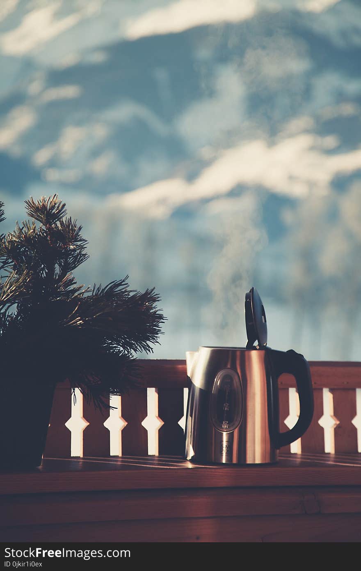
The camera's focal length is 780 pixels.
In the real world, how wide is the silver electric kettle located at (243, 397)? -> 0.23 m
How much does the kettle's black handle measure along its longest side? -> 0.16 m
